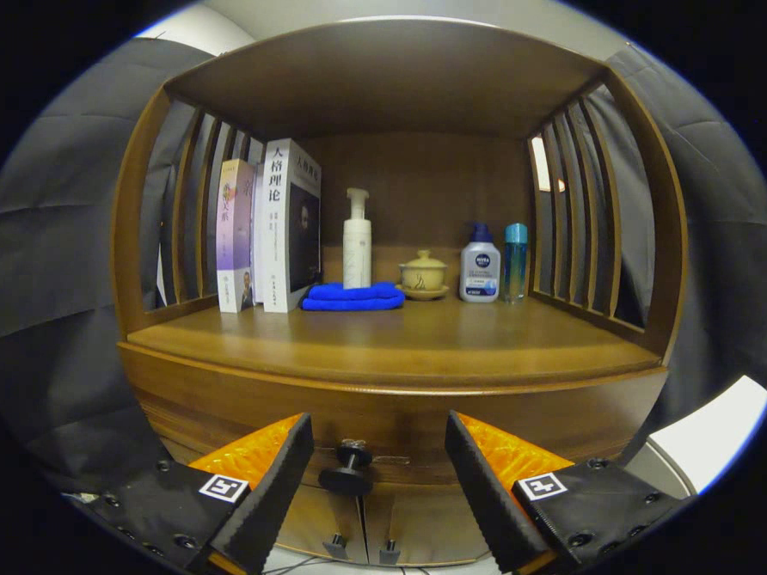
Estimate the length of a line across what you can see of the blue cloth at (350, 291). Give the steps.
True span ≈ 11.6 cm
Opposite edges: (309, 292), (399, 290)
Span in pixels = sqrt((399 - 309)^2 + (292 - 290)^2) = 90 px
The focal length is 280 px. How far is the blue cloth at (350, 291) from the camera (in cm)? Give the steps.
Distance from the camera = focal length * true span / span in pixels = 280 * 11.6 / 90 = 36.1 cm
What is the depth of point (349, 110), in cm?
35.5
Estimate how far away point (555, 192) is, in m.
0.361
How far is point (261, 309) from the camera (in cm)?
34.9
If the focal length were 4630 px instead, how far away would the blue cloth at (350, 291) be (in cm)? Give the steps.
Distance from the camera = focal length * true span / span in pixels = 4630 * 11.6 / 90 = 596.8 cm
